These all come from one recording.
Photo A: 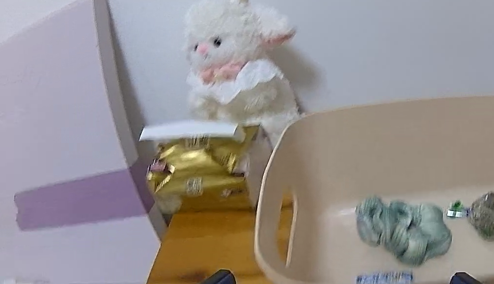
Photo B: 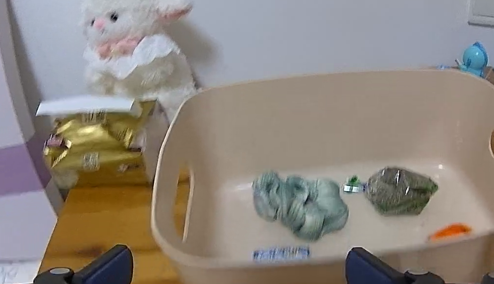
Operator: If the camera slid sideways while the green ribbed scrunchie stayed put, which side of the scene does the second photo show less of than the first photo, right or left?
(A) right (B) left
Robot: B
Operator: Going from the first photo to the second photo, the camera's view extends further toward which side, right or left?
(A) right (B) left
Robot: A
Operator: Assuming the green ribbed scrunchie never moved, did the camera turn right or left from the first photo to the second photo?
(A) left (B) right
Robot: B
